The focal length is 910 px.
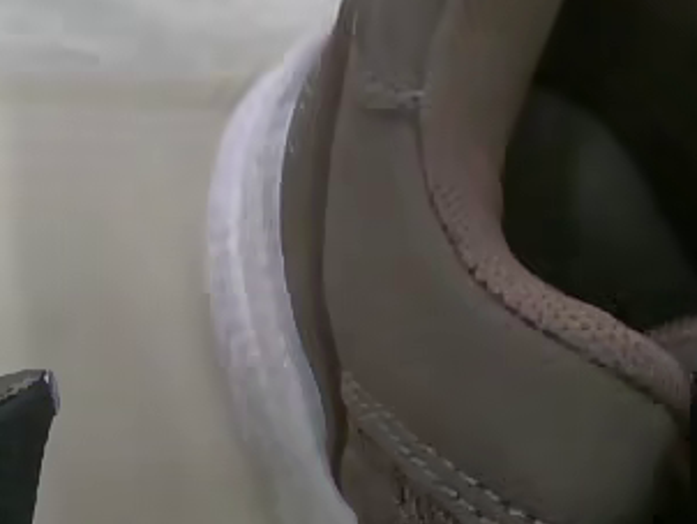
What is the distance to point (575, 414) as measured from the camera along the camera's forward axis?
89 millimetres

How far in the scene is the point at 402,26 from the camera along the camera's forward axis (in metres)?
0.10

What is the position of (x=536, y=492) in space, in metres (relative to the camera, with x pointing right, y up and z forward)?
(0.019, -0.023, 0.090)

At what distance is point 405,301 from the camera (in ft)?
0.33

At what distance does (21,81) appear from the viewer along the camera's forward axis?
213 mm

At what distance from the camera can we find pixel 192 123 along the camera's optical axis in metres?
0.21

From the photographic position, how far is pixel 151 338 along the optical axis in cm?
18.2

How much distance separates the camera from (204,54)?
0.739ft

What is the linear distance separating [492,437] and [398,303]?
1.9 cm

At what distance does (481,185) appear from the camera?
0.10 m

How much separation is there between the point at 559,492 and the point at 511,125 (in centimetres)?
4.2

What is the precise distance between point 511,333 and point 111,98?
0.489 ft

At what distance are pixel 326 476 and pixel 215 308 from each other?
0.139ft

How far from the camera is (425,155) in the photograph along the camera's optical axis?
0.10 meters

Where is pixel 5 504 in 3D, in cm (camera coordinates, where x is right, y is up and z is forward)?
(-3.2, -2.3, 8.3)

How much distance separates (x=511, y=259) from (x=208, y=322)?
0.10 meters

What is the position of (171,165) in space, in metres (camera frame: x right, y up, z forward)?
(-0.040, 0.022, 0.206)
